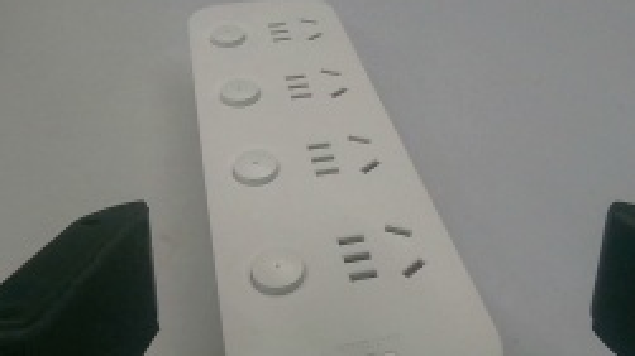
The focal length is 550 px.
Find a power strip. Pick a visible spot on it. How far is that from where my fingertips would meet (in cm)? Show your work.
Where the fingertips would meet: pixel (356, 226), depth ≈ 11.2 cm
Power strip: pixel (363, 352), depth ≈ 13.3 cm
Ahead = object depth - fingertip depth = 13.3 - 11.2 = 2.1 cm
Right of the fingertips ≈ 0.3 cm
Down from the fingertips ≈ 3.2 cm
Distance = sqrt(ahead^2 + right^2 + down^2) = sqrt(2.1^2 + 0.3^2 + 3.2^2) = 3.8 cm
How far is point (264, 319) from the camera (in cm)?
13.9
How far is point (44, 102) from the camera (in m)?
0.25
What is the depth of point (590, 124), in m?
0.25
